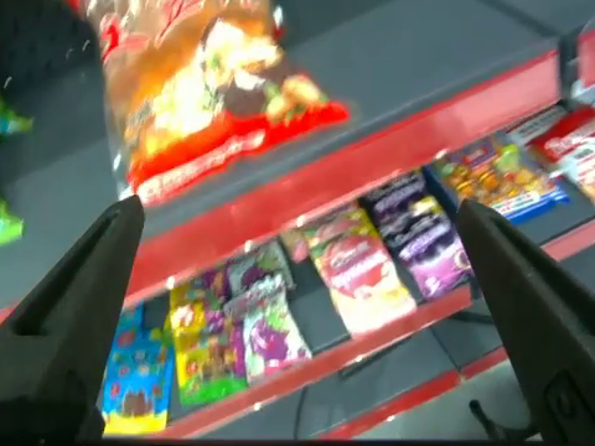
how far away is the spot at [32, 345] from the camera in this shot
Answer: Approximately 7.2 cm.
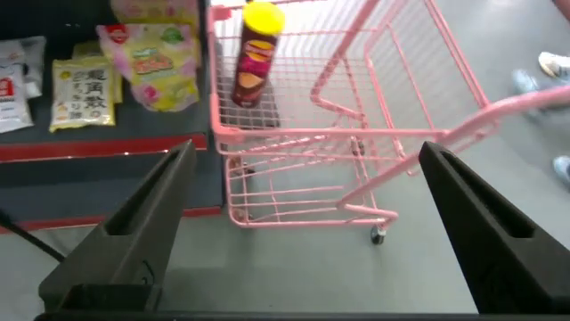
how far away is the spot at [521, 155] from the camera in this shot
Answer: Approximately 145.3 cm.
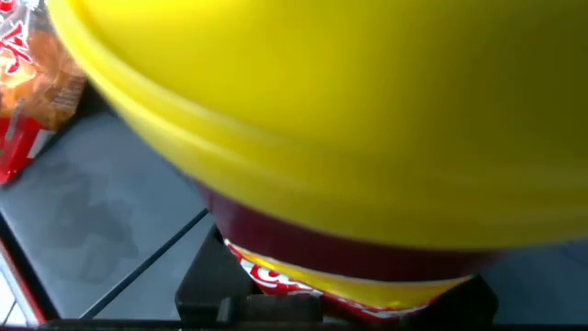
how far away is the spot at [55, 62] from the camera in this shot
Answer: Approximately 27.7 cm.
